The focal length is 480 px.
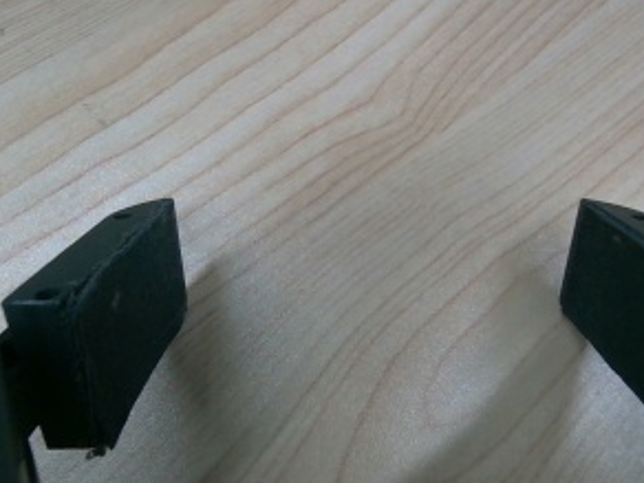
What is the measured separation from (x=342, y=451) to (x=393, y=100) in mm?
83

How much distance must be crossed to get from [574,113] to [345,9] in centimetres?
6.8

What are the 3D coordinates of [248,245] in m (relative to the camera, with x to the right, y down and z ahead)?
(-0.016, 0.001, 0.107)

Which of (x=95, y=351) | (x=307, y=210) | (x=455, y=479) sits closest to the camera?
(x=95, y=351)

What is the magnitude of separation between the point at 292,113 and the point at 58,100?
6.0 centimetres

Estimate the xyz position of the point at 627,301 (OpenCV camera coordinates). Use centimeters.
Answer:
(4.8, 0.9, 7.3)

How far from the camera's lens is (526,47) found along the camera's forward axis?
128mm

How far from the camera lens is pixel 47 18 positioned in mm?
136

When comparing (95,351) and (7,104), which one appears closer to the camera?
(95,351)

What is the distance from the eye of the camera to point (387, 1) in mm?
136

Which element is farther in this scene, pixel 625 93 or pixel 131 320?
pixel 625 93

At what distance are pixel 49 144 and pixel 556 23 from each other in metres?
0.138

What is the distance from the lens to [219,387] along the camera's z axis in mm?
95

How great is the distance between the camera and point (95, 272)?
0.217 ft

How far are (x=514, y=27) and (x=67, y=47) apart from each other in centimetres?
12.3

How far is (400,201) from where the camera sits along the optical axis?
110 mm

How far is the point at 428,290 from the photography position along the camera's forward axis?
10.1cm

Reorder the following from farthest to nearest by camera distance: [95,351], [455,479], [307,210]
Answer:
[307,210]
[455,479]
[95,351]

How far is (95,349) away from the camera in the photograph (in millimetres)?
65

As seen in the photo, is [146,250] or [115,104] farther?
[115,104]

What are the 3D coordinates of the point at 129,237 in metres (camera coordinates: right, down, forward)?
(-0.030, -0.001, 0.076)

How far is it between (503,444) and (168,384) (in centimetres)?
6.6

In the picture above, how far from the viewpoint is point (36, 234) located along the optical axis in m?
0.109
